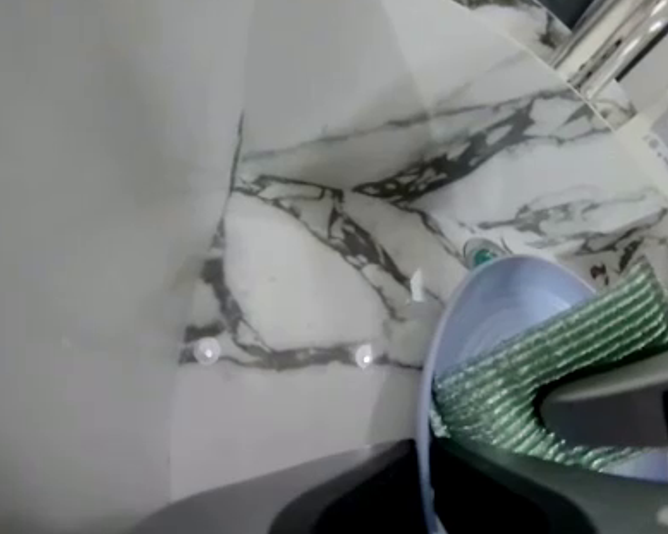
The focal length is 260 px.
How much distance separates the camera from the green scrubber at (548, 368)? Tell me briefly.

Close to 2.8 in.

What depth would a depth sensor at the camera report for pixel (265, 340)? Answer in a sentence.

Pixel (265, 340) sits about 4.6 in away.

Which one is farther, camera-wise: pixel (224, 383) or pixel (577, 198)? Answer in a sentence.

Pixel (577, 198) is the more distant one.

